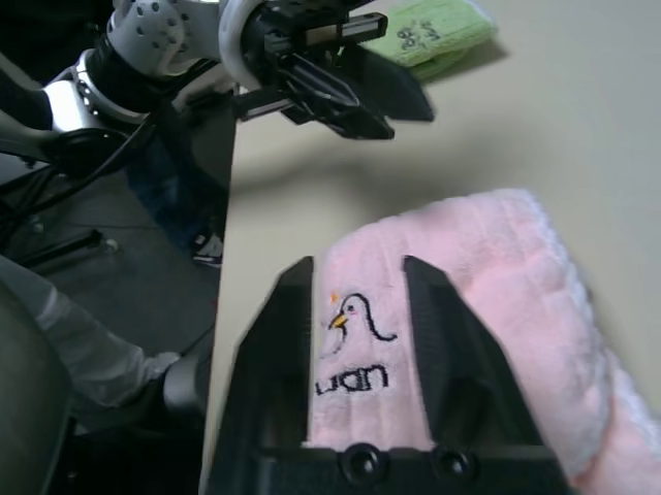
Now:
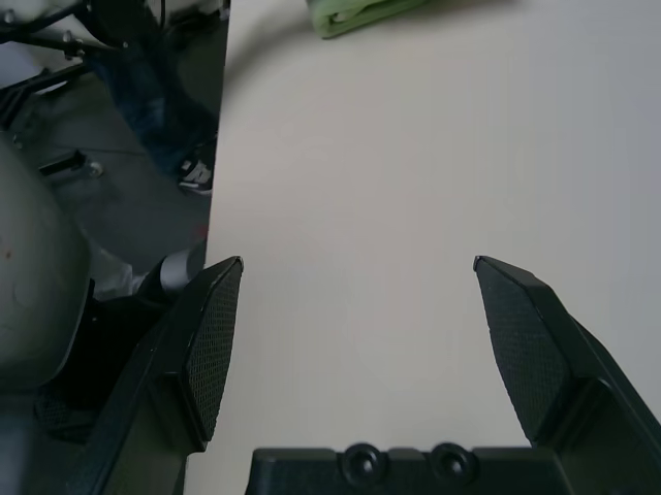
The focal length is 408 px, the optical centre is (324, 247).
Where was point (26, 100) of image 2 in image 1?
[50, 181]
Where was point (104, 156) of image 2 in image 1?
[120, 232]
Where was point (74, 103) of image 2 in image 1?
[94, 182]
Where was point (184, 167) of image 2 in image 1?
[197, 241]
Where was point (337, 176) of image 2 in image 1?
hidden
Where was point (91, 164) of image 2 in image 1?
[107, 241]
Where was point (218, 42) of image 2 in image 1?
[231, 119]
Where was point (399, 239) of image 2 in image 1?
hidden
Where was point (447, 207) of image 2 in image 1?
hidden
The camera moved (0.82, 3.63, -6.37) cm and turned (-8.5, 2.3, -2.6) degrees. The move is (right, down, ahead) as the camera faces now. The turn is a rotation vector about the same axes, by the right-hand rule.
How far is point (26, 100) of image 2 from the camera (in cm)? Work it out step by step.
In image 1: (50, 181)
Lens distortion: small
Corrected for the turn = (50, 181) rotated by (8.5, -2.3, 2.6) degrees = (19, 100)
Parallax in x = 19 - 26 = -7 px, too small to triangulate
Depth by eye ≈ 211.7 cm
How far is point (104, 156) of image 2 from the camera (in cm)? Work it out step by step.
In image 1: (120, 232)
Lens distortion: small
Corrected for the turn = (120, 232) rotated by (8.5, -2.3, 2.6) degrees = (97, 160)
Parallax in x = 97 - 104 = -7 px, too small to triangulate
Depth by eye ≈ 179.2 cm
